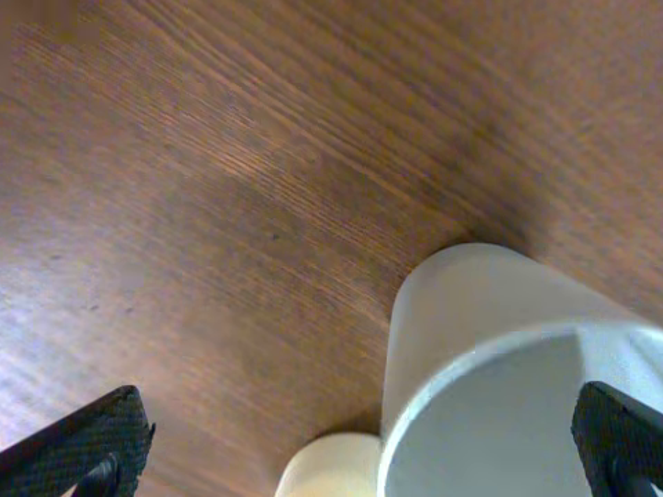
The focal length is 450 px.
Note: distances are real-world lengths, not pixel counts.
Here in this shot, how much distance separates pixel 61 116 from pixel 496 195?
0.503ft

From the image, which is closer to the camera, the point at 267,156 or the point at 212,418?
the point at 267,156

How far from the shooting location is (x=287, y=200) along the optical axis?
0.533 feet

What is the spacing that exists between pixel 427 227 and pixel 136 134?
0.11 metres

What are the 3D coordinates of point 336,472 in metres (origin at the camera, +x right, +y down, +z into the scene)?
(0.002, 0.081, 0.162)

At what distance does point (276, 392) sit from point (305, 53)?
0.426ft

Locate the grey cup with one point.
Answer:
(529, 361)

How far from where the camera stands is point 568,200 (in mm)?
156

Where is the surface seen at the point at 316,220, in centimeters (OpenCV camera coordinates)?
(-0.5, -1.0, 16.4)

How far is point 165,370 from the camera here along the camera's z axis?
186mm

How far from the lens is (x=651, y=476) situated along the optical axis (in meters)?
0.07

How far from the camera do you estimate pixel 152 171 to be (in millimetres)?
163

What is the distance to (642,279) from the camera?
0.532ft

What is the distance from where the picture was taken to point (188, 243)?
0.17 m

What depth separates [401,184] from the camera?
0.16 meters

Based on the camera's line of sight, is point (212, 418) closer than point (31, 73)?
No

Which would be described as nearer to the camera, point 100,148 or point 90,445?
point 90,445

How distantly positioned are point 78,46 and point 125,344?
0.356 feet
